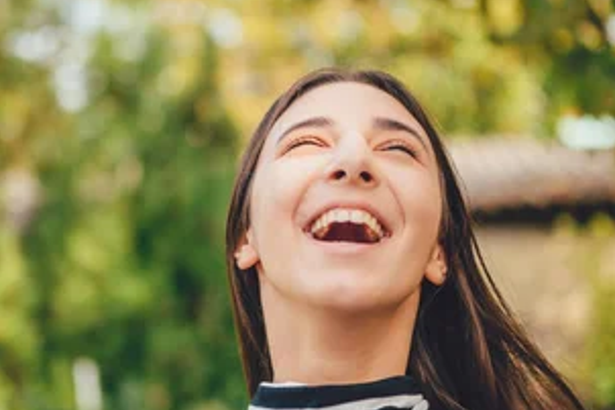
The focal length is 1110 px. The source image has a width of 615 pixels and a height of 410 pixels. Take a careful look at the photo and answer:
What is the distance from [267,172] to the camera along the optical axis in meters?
1.55

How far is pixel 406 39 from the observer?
56.2 feet

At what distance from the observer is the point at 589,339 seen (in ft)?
37.9

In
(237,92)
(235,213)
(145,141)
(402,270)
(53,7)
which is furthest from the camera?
(237,92)

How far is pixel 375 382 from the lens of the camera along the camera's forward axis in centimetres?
147

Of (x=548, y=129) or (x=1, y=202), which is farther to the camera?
(x=1, y=202)

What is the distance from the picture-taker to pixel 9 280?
7038mm

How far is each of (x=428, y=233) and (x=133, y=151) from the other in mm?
5438

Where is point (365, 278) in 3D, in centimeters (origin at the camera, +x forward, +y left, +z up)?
(144, -7, -9)

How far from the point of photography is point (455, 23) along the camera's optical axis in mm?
16899

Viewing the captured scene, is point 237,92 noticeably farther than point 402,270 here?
Yes

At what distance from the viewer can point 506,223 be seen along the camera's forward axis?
13.1 metres

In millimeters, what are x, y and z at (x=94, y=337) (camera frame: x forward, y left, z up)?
(6816, 1319, -820)

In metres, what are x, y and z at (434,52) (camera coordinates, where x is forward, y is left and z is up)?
(16.47, -1.87, 2.25)

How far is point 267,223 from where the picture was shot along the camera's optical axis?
1518 millimetres

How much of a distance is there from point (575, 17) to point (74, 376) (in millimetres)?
4531

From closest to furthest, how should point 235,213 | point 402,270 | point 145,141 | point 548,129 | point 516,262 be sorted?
point 402,270 < point 235,213 < point 548,129 < point 145,141 < point 516,262

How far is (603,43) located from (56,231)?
4.42 metres

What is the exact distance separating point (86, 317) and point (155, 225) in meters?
0.70

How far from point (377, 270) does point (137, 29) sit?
5669 mm

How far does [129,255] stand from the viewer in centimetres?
670

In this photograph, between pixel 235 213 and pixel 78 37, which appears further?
pixel 78 37

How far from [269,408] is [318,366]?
0.29ft
